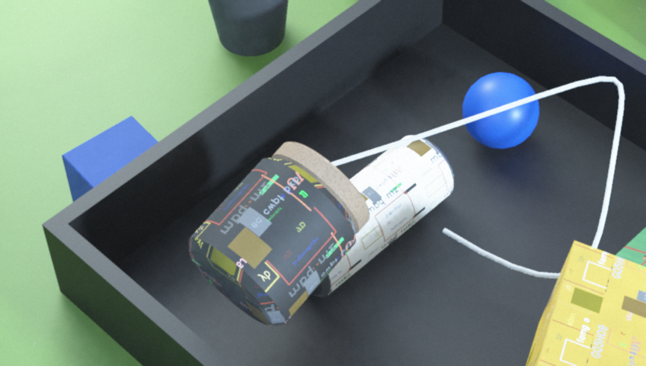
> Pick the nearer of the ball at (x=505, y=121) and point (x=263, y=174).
The closer one is point (x=263, y=174).
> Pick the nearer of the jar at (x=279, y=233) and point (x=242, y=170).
The closer one is the jar at (x=279, y=233).
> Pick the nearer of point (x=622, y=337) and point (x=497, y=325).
The closer one is point (x=622, y=337).
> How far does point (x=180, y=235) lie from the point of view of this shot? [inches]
It's about 41.7 inches away.
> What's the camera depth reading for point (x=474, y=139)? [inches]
It's roughly 43.9 inches from the lens.
